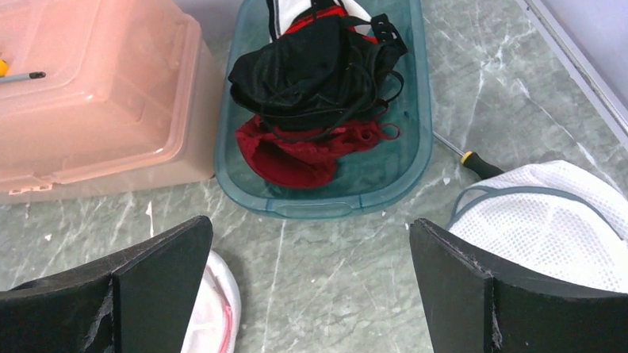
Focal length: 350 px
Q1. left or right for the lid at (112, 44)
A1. Left

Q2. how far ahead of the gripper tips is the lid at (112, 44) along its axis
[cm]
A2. 23 cm

